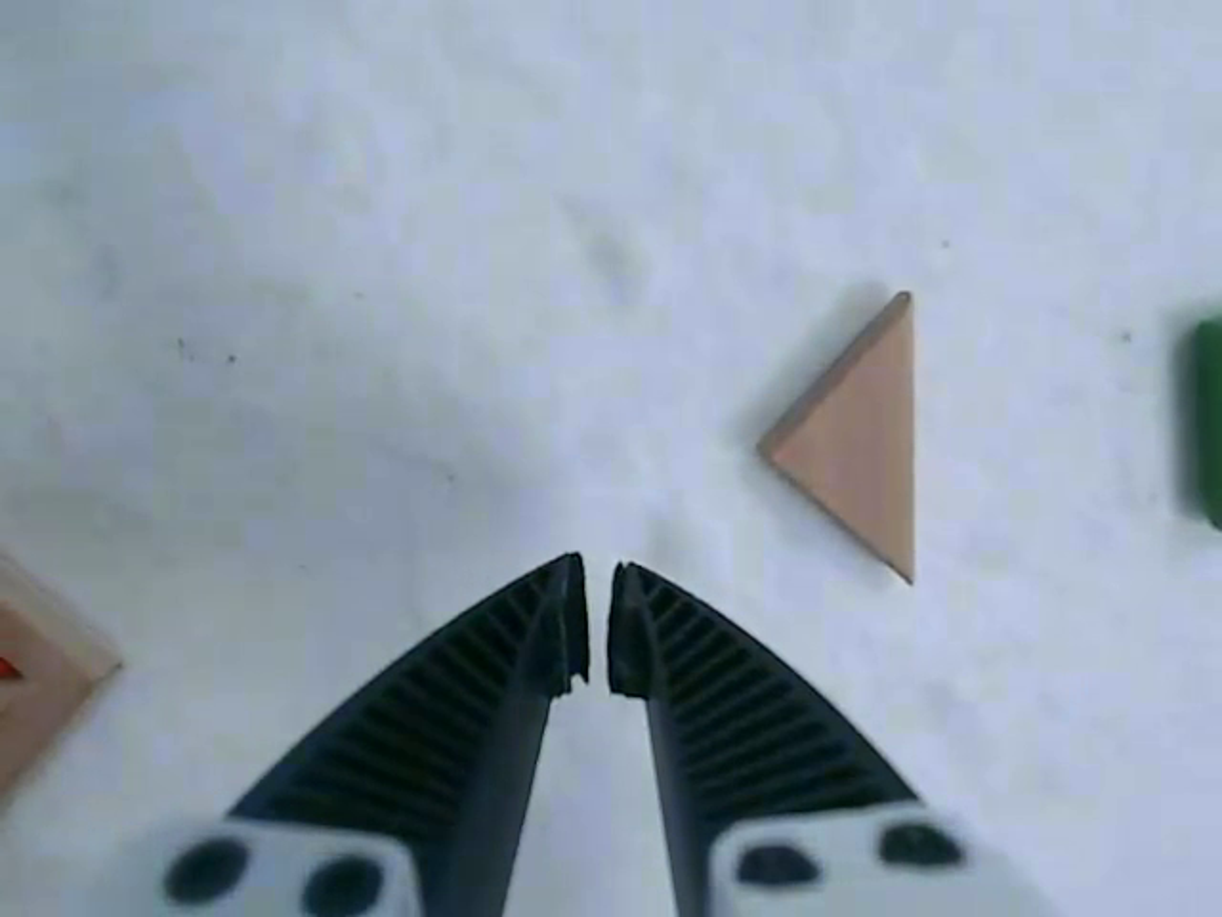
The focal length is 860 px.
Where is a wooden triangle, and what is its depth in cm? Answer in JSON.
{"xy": [856, 442], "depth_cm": 13.9}
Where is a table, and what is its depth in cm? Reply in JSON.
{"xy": [380, 228], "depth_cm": 14.2}
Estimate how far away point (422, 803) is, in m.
0.085
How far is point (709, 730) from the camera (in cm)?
9.4
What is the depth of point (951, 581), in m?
0.150
